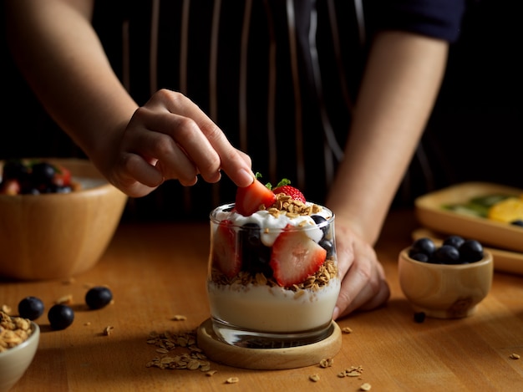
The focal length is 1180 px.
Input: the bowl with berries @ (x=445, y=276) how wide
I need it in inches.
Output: 2.8
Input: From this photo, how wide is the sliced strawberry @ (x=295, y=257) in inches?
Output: 1.3
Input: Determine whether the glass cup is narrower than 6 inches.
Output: yep
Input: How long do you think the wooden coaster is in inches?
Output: 3.7
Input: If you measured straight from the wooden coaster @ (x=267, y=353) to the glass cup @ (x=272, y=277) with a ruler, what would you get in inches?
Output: 2.1
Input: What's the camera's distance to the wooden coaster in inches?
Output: 31.5
